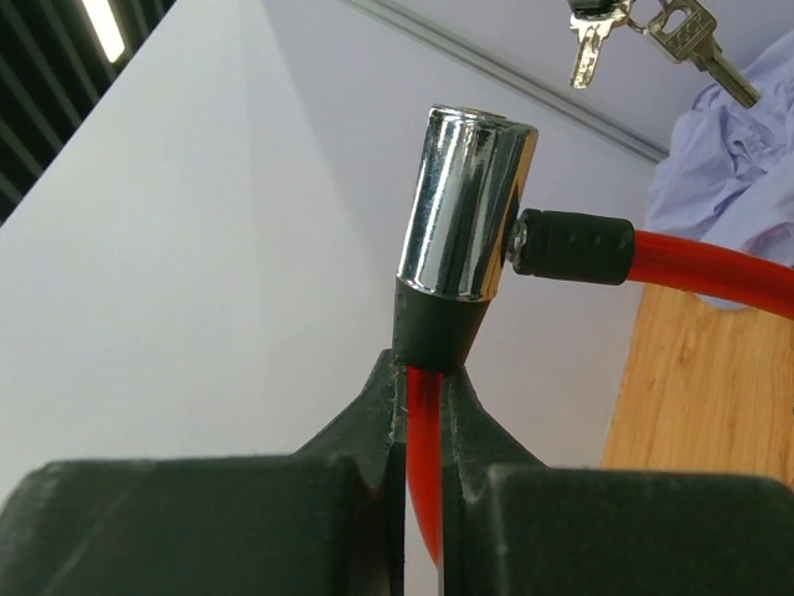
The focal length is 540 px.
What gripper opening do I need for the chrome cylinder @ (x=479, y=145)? 0.9 in
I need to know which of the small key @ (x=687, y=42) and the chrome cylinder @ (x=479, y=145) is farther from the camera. the small key
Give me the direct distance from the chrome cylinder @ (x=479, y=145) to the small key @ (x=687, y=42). 3.7 in
